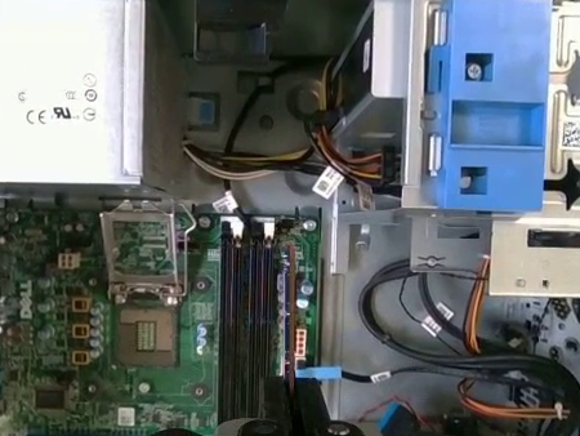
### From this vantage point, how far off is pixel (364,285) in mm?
370 millimeters

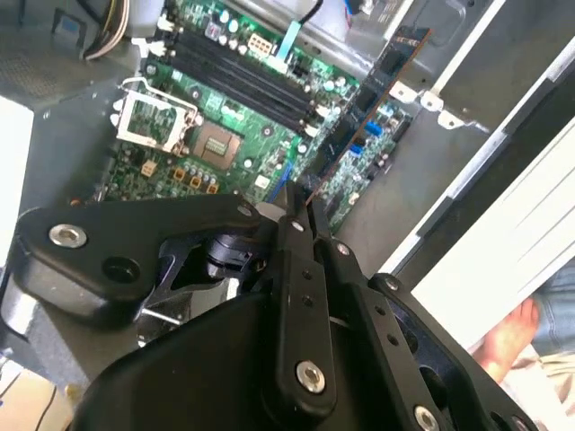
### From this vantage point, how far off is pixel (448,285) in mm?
240 millimeters

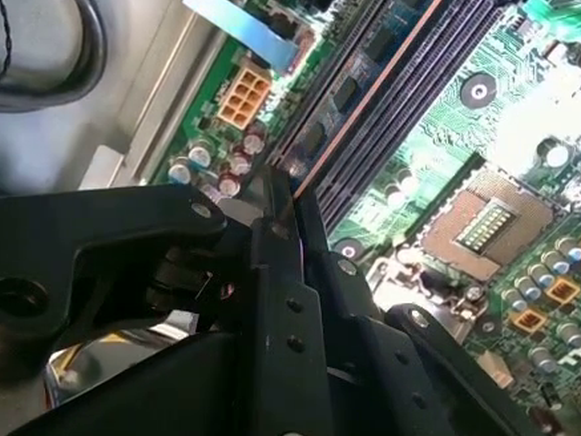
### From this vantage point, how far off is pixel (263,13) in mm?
159 millimeters

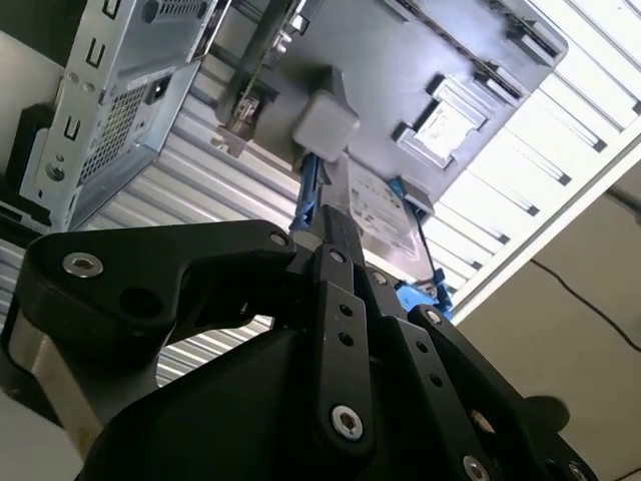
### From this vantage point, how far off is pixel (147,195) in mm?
387 millimeters

